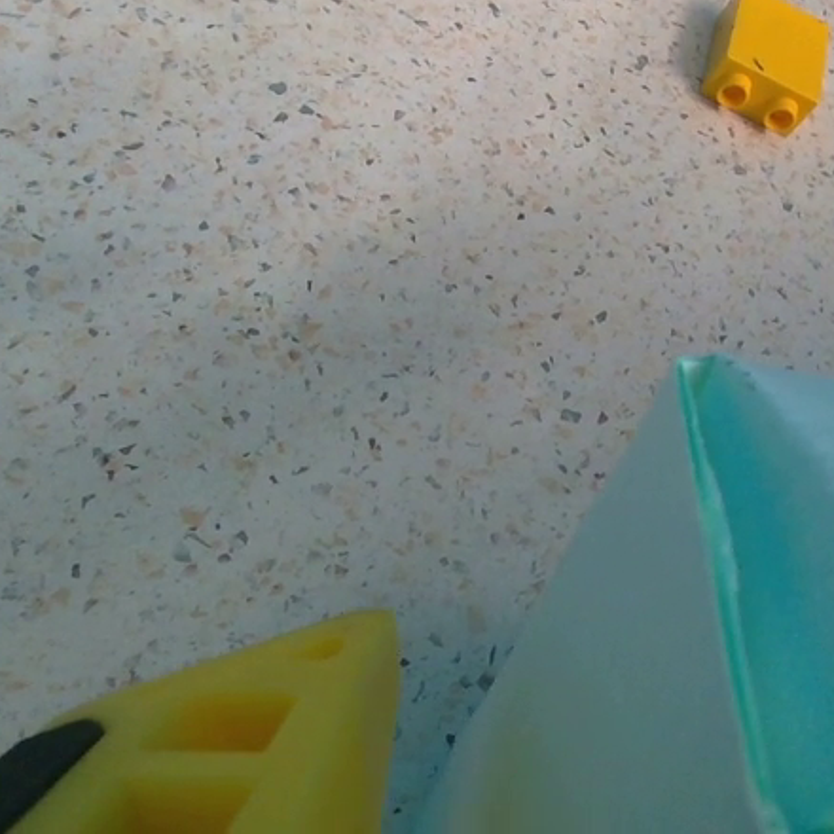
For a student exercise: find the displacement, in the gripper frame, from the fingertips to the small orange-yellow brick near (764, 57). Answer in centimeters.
Right by 7.7 cm, up by 5.9 cm and forward by 16.7 cm.
